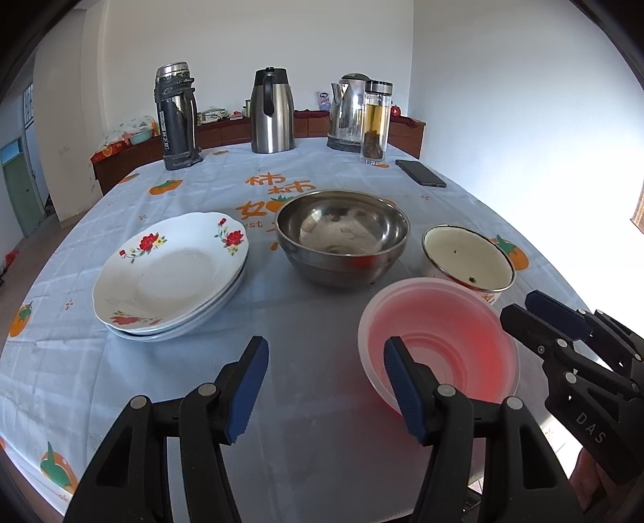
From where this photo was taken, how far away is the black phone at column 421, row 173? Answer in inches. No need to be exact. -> 20 inches
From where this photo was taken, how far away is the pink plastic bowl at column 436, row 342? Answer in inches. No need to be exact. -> 7 inches
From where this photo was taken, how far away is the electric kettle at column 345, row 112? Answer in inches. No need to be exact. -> 24 inches
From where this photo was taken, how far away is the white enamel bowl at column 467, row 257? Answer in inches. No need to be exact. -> 10 inches
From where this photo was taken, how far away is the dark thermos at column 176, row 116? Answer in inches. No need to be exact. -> 19 inches
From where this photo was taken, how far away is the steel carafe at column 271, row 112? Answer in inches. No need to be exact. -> 21 inches
